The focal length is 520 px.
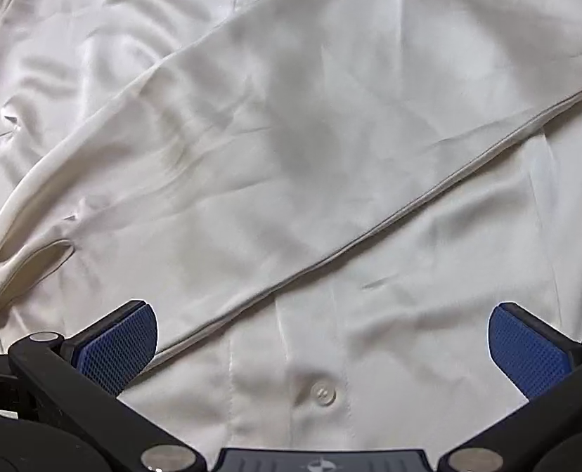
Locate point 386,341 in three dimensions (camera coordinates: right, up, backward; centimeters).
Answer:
(4.4, -4.9, -24.0)

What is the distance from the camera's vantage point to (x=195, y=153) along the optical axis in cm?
28.6

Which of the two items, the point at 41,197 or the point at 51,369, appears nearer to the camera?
the point at 51,369

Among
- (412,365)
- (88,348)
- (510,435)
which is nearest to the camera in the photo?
(510,435)

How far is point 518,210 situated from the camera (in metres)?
0.253

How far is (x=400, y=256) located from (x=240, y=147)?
0.341 feet

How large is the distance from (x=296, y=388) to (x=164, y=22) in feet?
0.830

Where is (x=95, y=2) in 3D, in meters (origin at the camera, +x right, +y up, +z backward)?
(-0.151, 0.172, -0.350)

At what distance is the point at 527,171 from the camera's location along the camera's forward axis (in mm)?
259

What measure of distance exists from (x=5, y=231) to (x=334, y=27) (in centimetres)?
23.7

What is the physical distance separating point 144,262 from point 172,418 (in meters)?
0.082

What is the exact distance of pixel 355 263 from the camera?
25.5 cm

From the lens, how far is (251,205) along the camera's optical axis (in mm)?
270

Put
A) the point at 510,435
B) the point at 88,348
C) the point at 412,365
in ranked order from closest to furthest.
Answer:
the point at 510,435 → the point at 88,348 → the point at 412,365

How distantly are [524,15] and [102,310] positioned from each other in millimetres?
311

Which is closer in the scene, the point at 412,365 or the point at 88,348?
the point at 88,348

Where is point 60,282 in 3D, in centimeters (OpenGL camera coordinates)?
(-12.7, -2.8, -27.0)

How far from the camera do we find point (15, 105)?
31.8 cm

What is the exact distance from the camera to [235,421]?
0.769ft

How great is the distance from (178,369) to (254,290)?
0.054m

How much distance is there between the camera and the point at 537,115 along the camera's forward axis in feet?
0.880

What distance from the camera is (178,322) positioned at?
25.3 centimetres

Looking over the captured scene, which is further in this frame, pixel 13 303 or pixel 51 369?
pixel 13 303
